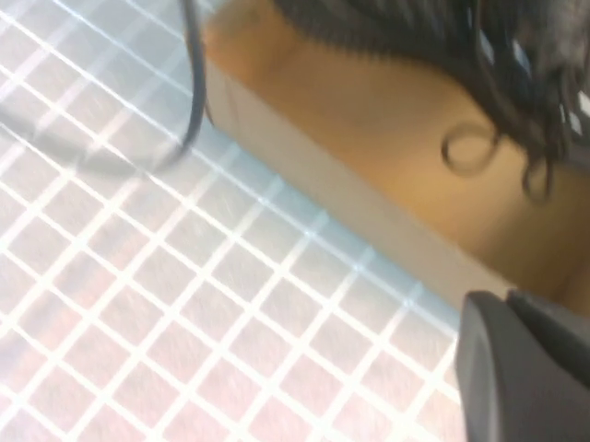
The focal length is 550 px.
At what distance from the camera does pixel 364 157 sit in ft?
1.539

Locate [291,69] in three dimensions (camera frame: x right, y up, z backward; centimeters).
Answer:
(0.4, 14.0, -49.0)

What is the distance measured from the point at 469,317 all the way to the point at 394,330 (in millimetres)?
335

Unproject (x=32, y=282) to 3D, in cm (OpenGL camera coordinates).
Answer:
(-20.0, -4.3, -44.1)

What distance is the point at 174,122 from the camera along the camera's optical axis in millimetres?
478

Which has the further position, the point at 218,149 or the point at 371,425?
the point at 218,149

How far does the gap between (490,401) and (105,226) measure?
16.57 inches

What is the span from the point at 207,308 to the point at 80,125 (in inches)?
7.62

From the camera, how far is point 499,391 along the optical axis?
7.3 centimetres

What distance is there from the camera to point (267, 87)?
48.5 centimetres

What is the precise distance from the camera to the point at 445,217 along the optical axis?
45.6 centimetres

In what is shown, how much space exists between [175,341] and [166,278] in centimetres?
5.0

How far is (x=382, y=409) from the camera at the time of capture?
1.375 feet

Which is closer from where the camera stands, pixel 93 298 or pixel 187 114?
pixel 93 298

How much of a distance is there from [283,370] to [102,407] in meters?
0.137

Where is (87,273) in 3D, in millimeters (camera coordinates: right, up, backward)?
(-159, -36, -443)

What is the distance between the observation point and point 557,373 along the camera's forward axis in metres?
0.079

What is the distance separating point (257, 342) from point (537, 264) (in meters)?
0.231

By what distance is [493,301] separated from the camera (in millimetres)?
108

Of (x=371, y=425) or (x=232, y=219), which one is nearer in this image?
(x=371, y=425)

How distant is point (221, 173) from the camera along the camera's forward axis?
1.531 feet
